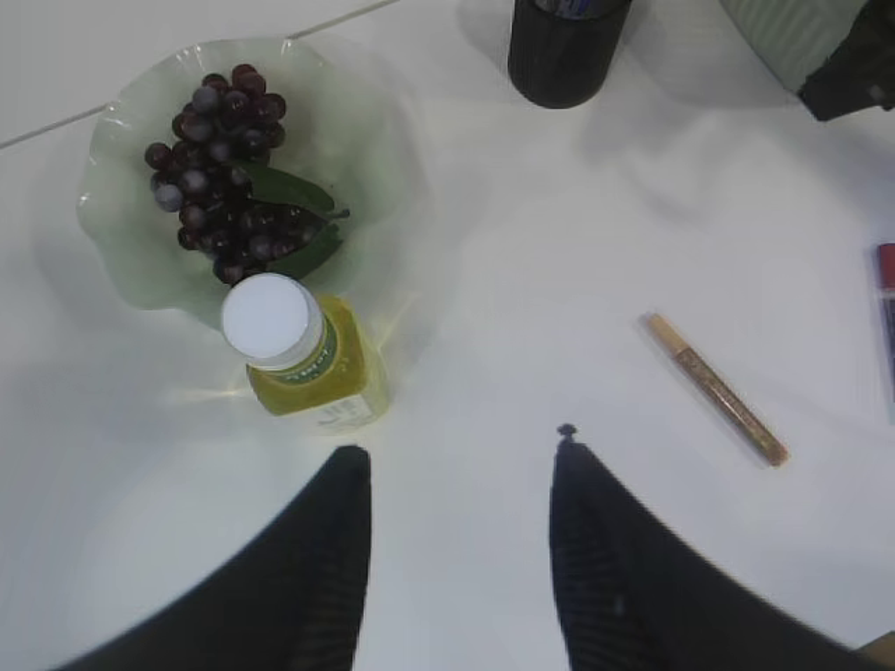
Straight-line range from the fingertips to the bottle at <315, 366>: nine inches.
